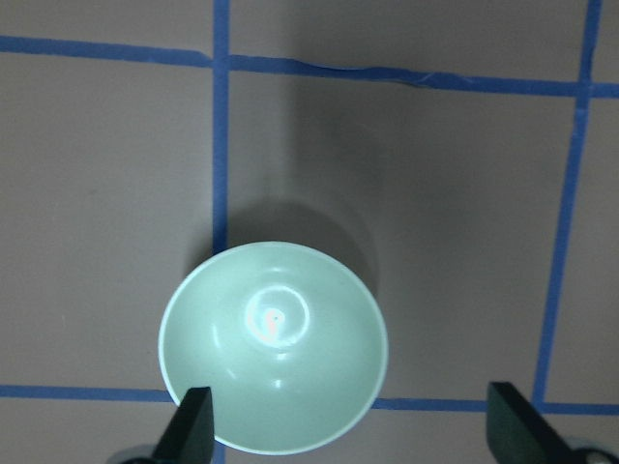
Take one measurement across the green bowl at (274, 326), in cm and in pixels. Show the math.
Actual span ≈ 13.6 cm
Opposite edges: (191, 273), (358, 421)
Span in pixels = √((358 - 191)² + (421 - 273)²) = 223 px
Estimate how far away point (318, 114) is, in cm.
29.3
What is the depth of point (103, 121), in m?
0.287
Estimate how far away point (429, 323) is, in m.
0.327
